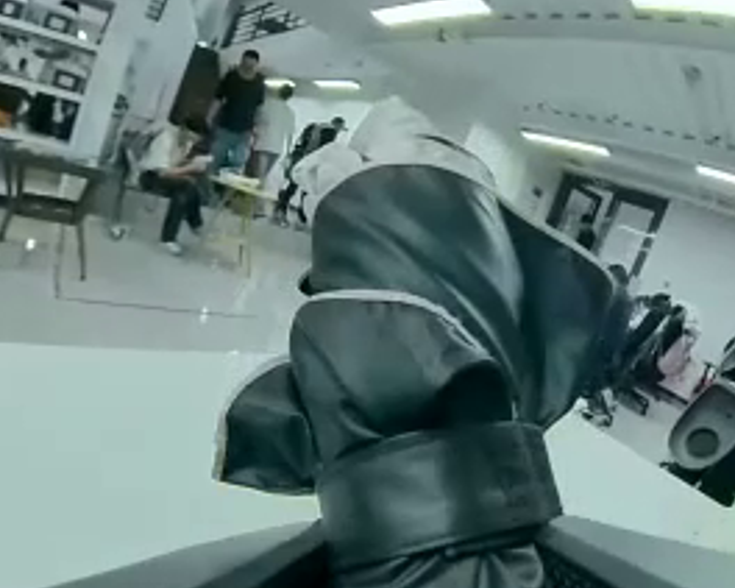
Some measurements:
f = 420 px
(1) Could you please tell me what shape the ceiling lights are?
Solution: The ceiling lights are long rectangles.
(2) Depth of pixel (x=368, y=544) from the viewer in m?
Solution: Somewhere near 0.07 metres.
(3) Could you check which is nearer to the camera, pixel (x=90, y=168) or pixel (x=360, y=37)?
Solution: Pixel (x=90, y=168), it seems.
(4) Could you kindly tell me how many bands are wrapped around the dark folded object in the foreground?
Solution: There is one band wrapped around it.
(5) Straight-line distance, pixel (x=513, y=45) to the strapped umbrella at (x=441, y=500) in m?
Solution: Best guess: 4.20 metres.
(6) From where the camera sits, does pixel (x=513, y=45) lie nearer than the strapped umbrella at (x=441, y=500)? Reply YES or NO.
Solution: NO.
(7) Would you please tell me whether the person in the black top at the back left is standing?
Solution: Yes, they are standing.
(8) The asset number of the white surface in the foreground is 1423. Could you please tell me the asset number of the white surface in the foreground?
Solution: It is 1423.
